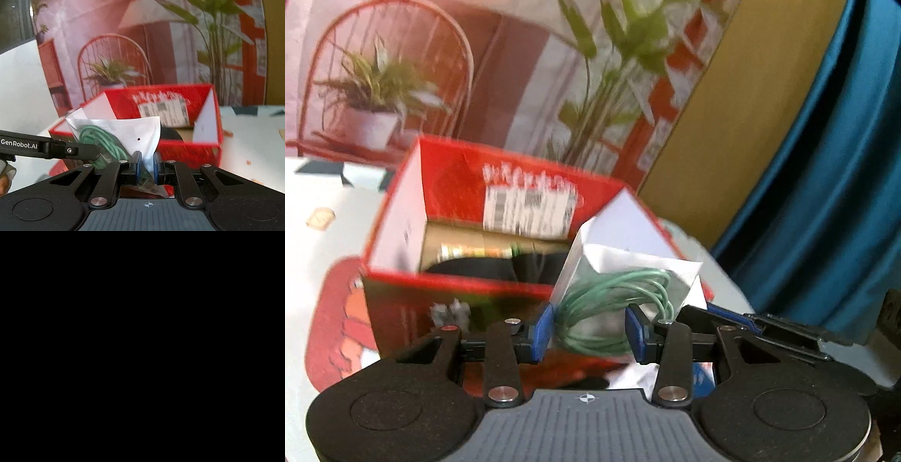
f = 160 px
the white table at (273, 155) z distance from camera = 0.264 m
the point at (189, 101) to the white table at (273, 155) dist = 0.247 m
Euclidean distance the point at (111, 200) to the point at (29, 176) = 0.441 m
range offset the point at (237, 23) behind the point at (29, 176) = 0.109 m
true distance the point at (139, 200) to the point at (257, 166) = 0.314 m
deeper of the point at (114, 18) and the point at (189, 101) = the point at (114, 18)
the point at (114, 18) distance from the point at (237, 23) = 0.511 m
